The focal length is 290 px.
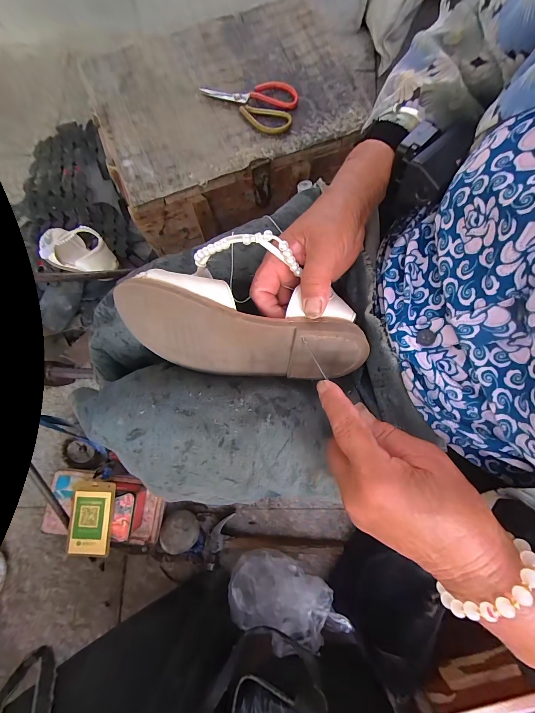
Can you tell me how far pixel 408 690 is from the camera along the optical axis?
42.0cm

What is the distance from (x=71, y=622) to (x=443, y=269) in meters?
0.82

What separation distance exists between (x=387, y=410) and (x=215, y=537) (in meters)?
0.49

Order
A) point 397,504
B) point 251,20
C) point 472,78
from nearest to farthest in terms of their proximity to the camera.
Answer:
point 397,504 < point 472,78 < point 251,20

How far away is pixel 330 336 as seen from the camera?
23.3 cm

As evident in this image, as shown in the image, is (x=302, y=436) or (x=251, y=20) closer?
(x=302, y=436)

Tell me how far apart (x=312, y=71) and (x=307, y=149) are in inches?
5.40

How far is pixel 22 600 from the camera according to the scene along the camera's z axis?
1.819ft

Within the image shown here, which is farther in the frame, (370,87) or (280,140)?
(370,87)

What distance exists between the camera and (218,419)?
9.33 inches

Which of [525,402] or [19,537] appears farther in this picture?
[19,537]

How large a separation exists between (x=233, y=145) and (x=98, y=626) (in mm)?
916

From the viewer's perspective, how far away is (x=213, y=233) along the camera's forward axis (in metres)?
0.62

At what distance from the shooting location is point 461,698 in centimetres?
40.6

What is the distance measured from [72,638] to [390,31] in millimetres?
1377

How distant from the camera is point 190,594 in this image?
20.16 inches

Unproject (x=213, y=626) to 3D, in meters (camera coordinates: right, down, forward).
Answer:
(-0.085, 0.423, 0.457)

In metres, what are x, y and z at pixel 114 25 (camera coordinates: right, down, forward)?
(-0.385, -0.833, 0.733)

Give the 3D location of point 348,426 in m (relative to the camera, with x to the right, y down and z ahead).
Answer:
(0.052, 0.044, 0.186)

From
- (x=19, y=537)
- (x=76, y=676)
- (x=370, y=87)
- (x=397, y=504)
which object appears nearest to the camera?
(x=397, y=504)

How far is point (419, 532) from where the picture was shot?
0.16 meters

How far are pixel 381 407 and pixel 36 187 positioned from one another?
2.969 feet

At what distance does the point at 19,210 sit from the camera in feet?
2.32
